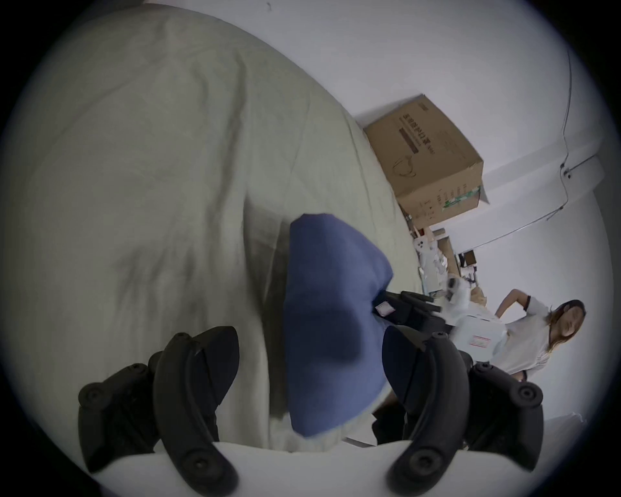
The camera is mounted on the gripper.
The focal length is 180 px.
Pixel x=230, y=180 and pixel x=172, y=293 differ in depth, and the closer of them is pixel x=172, y=293.
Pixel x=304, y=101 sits thirty-seven centimetres from the camera.
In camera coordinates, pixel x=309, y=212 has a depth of twenty-one centimetres.
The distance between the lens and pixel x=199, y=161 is twelve centimetres.
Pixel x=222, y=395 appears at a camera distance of seven centimetres.
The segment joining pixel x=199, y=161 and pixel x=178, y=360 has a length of fourteen centimetres.
